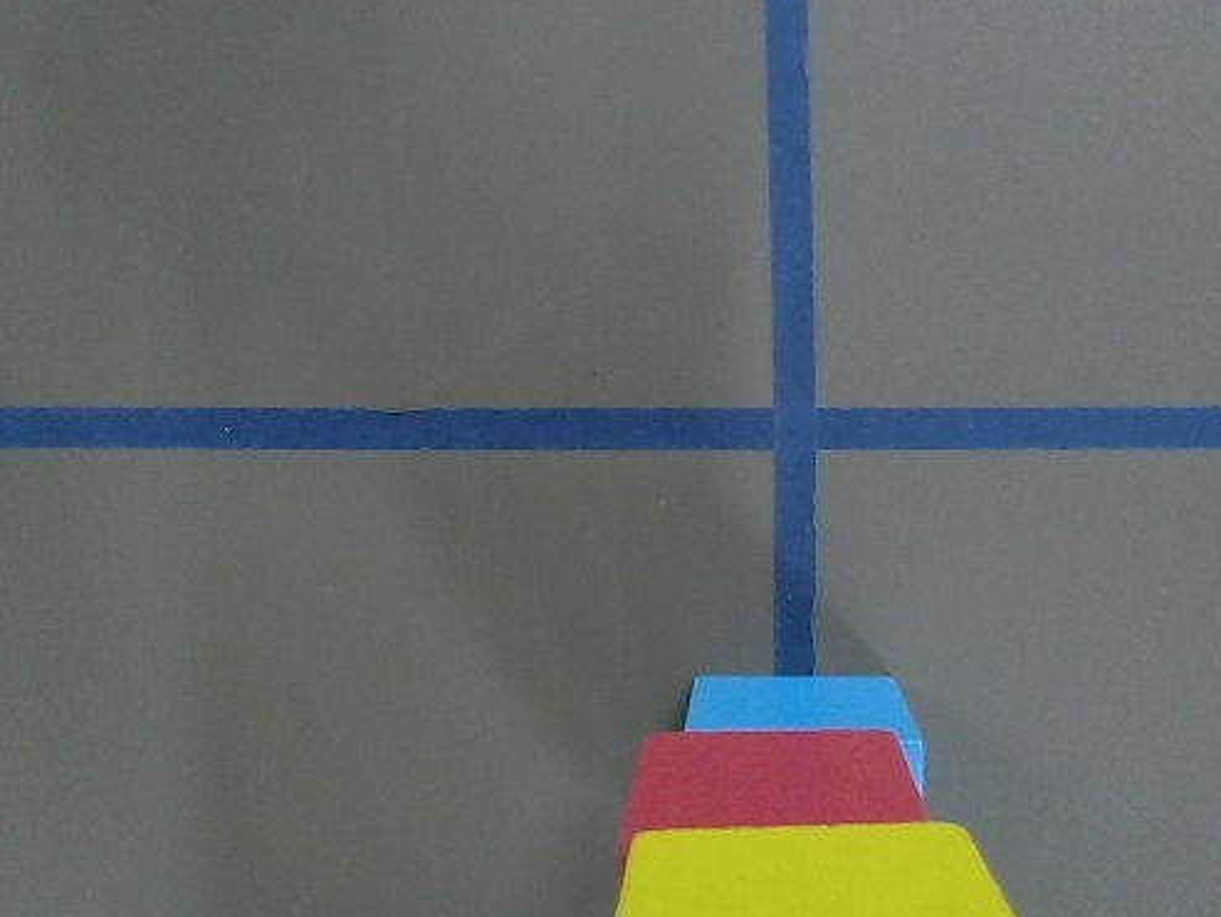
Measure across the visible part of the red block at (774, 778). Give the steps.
Physical size ≈ 4.9 cm
Edge pixels: (630, 800), (903, 759)
Size in pixels = √((903 - 630)² + (800 - 759)²) = 276 px
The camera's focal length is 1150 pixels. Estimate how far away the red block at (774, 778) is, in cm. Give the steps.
Distance = focal length × physical size / size in pixels = 1150 × 4.9 / 276 = 20.4 cm
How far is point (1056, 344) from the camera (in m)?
0.27
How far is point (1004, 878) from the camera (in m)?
0.28
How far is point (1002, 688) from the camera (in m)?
0.28
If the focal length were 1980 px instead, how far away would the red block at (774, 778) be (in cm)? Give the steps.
Distance = focal length × physical size / size in pixels = 1980 × 4.9 / 276 = 35.2 cm
